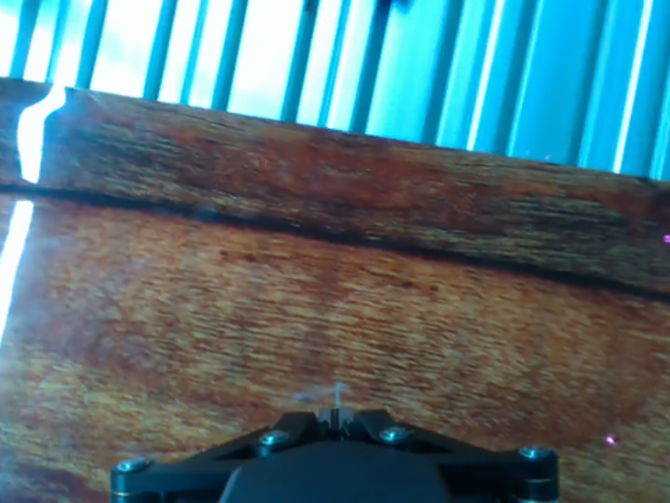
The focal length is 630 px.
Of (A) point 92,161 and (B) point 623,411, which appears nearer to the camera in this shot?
(B) point 623,411

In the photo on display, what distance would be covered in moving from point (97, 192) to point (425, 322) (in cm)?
19.8

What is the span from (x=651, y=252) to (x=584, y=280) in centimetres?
3.9

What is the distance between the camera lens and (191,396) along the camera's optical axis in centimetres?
35.3

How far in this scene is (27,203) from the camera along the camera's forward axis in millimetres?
361

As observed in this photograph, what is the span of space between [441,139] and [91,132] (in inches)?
7.77

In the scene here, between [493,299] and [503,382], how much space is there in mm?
45

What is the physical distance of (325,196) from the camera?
350mm

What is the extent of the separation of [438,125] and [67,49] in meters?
0.215

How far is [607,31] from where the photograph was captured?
34.5 centimetres

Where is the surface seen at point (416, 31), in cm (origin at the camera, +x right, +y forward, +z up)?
(4.6, 35.1, 12.3)

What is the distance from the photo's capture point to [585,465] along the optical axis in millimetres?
338

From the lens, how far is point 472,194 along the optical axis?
34.5 cm

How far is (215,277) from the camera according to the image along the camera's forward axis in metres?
0.353

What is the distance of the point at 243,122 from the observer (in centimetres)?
35.4

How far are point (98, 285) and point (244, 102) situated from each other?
131mm

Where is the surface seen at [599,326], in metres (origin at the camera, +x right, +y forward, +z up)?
(0.143, 0.339, -0.040)

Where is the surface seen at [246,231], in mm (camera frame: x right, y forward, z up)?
(-49, 353, 11)

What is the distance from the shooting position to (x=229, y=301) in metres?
0.352
